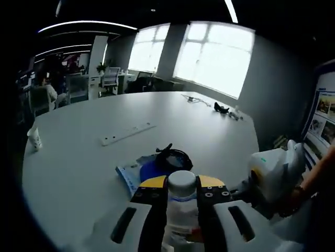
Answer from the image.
- Camera distance of the white strip at (127, 133)? Round it.
- Looks like 43cm.
- Say how far the white strip at (127, 133) is from pixel (242, 46). Round it.
- Looks like 265cm.
- Of the two, pixel (199, 108) and pixel (246, 57), which one is farther back?
- Pixel (246, 57) is the more distant one.
- How far does pixel (215, 48) lie from the point of view of this shot? Round it.
- Close to 193cm.
- Which of pixel (242, 46) or pixel (170, 43) is the shorter distance from the camera?
- Pixel (242, 46), it seems.
- Need the farther of pixel (245, 66) and pixel (102, 73) from the camera.
- Pixel (102, 73) is deeper.
- Report the point-to-point distance between pixel (215, 48) and pixel (245, 66). Round it.
- About 80cm, straight-line.
